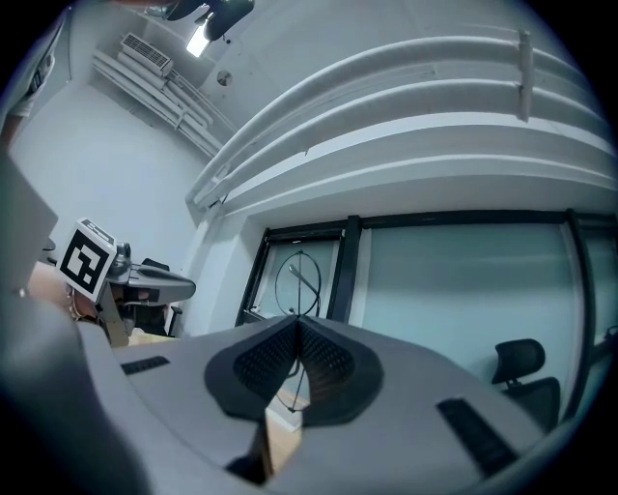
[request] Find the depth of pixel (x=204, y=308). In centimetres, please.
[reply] About 115.6 centimetres from the camera.
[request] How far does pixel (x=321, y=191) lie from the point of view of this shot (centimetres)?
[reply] Looks like 91.3 centimetres.
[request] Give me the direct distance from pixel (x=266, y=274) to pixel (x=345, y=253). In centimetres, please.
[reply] Around 83.2 centimetres, point to point.
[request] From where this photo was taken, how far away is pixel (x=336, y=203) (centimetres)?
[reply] Maybe 92.0 centimetres.
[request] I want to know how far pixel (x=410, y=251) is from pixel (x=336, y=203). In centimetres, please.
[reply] I get 56.0 centimetres.
